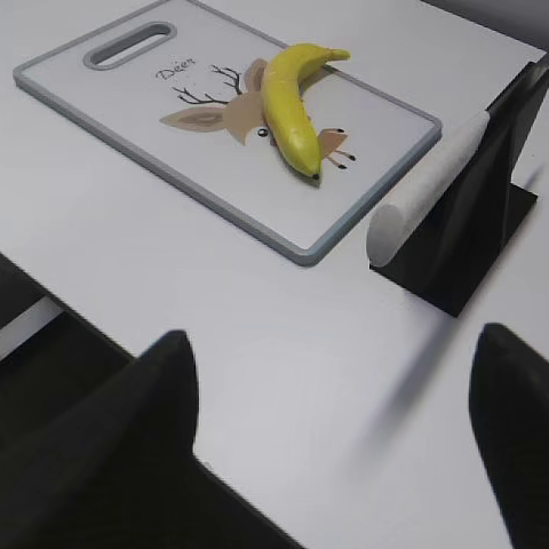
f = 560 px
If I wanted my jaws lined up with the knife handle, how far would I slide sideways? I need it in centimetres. Right by 4.9 centimeters.
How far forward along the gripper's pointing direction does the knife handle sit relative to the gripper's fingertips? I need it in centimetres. Around 17.4 centimeters.
